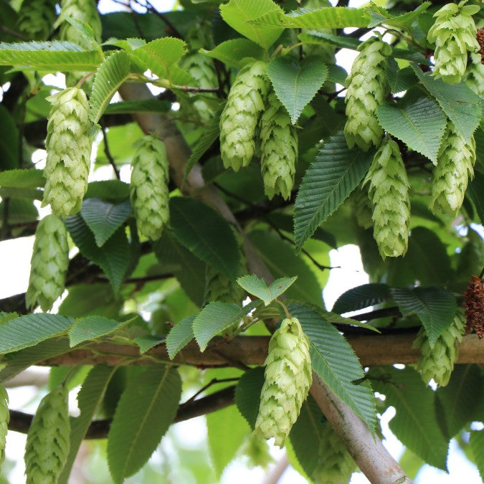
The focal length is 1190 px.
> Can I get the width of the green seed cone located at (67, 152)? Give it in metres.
approximately 0.025 m
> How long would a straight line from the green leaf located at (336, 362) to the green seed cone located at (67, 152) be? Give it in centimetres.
approximately 19.6 cm
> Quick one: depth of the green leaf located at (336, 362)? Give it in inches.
approximately 27.1 in
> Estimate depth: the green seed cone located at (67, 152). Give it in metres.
approximately 0.672 m
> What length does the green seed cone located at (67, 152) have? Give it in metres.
approximately 0.073 m
